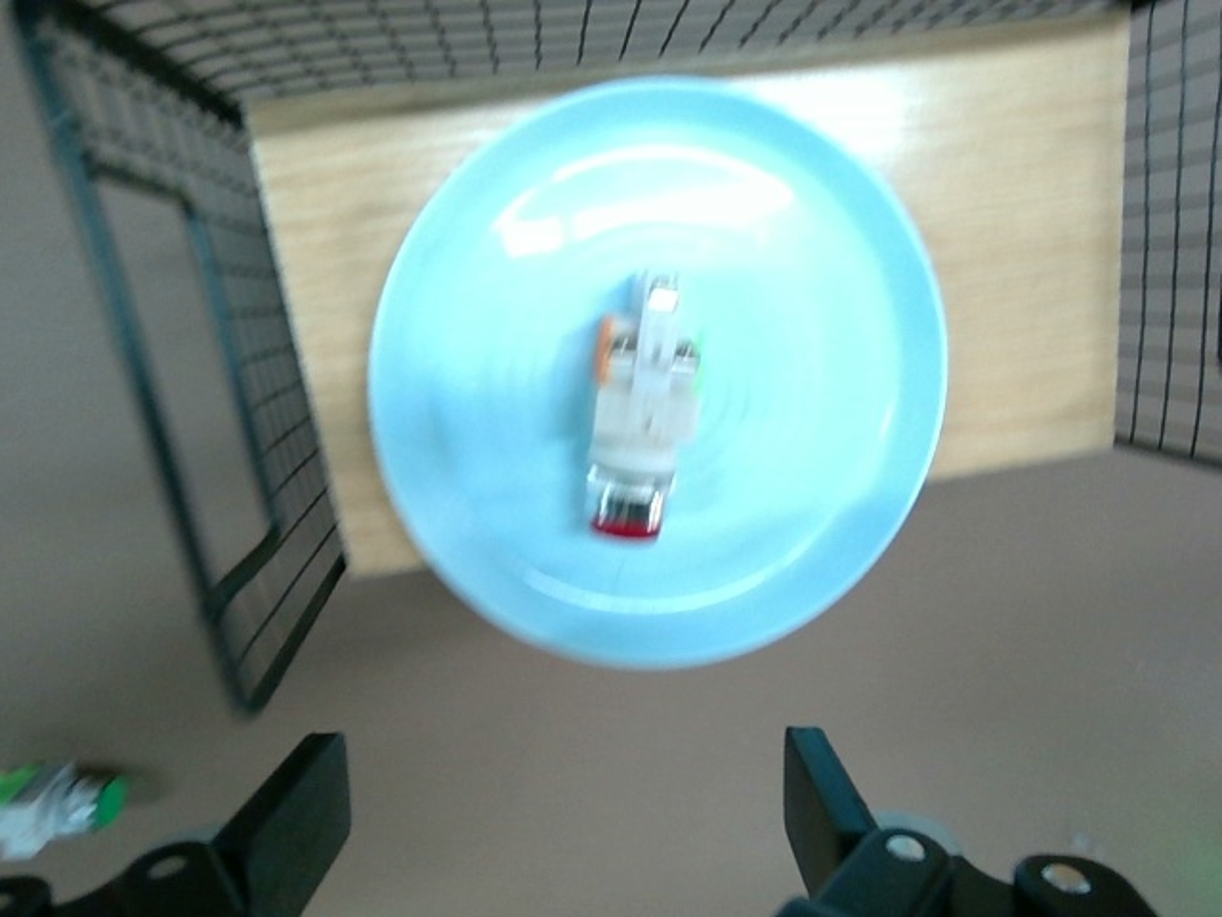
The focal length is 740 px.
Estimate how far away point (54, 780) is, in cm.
40.9
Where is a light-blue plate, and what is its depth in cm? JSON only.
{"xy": [802, 383], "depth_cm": 25.5}
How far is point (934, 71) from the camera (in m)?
0.241
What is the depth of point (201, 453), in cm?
39.3
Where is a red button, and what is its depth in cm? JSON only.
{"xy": [625, 528], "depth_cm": 22.8}
